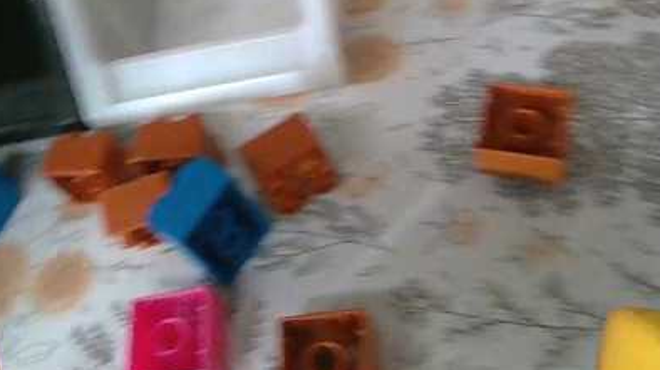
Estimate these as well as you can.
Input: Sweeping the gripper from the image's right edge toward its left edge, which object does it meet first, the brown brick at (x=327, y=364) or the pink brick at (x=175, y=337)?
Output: The brown brick.
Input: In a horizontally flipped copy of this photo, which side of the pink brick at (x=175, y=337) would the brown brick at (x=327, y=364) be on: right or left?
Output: Left.
